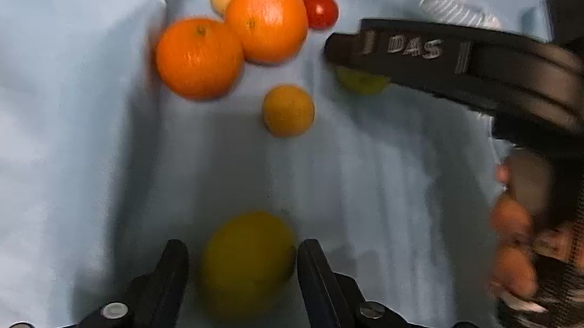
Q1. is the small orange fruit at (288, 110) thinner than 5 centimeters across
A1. yes

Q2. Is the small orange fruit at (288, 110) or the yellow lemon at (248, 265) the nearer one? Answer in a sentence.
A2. Between the small orange fruit at (288, 110) and the yellow lemon at (248, 265), the one that comes first in depth is the yellow lemon.

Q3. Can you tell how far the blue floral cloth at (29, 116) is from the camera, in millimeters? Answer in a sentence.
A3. The distance between the lens and the blue floral cloth at (29, 116) is 140 millimeters.

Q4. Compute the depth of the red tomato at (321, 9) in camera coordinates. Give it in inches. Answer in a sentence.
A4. The red tomato at (321, 9) appears at a camera distance of 7.5 inches.

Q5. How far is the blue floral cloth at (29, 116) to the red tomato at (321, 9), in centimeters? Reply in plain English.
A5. Straight-line distance, the blue floral cloth at (29, 116) to the red tomato at (321, 9): 18.0 centimeters.

